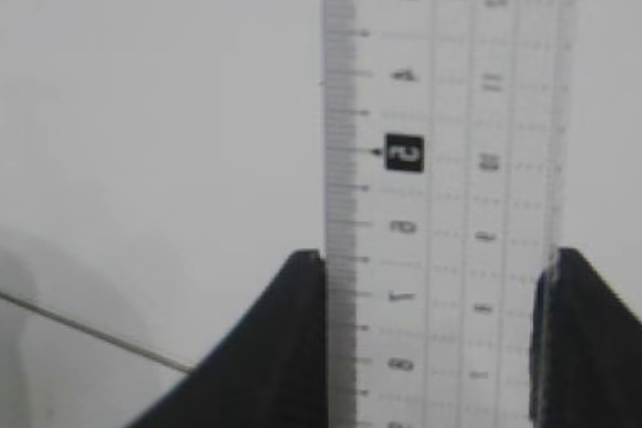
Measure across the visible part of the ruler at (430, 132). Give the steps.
Physical size ≈ 3.1 cm
Opposite edges: (326, 132), (562, 132)
Apparent size = 562 - 326 = 236 px
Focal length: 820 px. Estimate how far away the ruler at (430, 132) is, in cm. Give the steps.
Depth = focal length × physical size / apparent size = 820 × 3.1 / 236 = 10.8 cm
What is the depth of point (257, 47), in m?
0.45
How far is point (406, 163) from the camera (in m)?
0.11
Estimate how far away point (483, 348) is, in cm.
11.6
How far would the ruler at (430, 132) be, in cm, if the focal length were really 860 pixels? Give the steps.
Depth = focal length × physical size / apparent size = 860 × 3.1 / 236 = 11.3 cm
